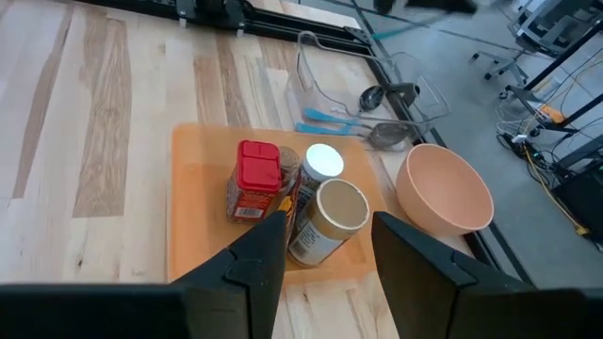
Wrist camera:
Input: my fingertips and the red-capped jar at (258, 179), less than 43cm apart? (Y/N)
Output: Y
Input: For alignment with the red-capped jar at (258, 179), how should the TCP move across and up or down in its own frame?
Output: left by 5.6cm; down by 6.7cm
